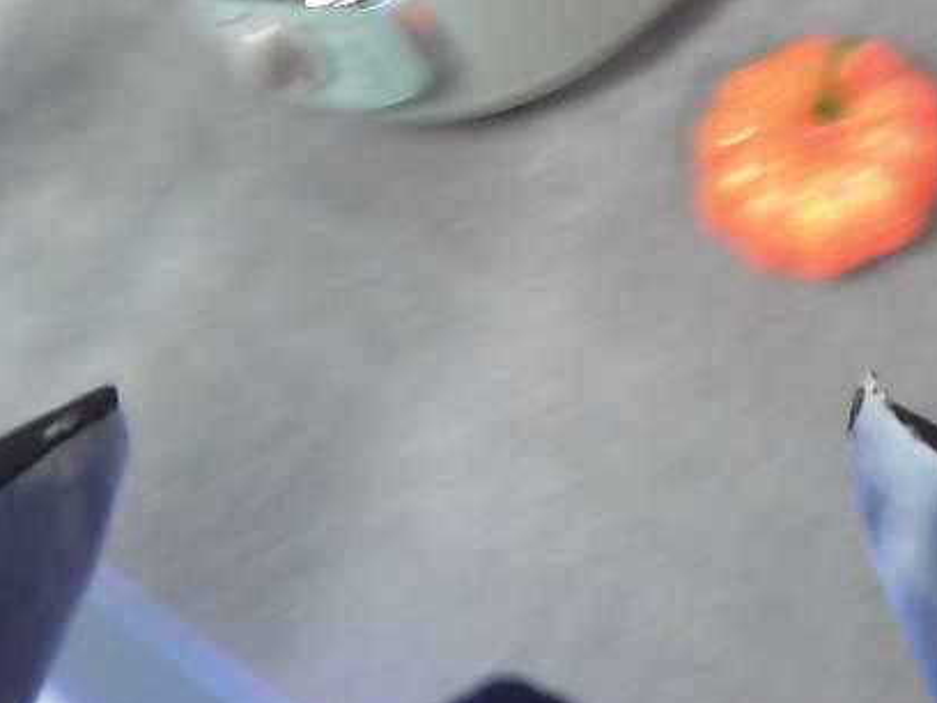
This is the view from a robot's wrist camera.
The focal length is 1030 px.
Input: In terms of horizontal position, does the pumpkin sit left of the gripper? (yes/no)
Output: No.
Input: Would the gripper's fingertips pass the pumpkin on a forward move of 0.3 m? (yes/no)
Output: Yes.
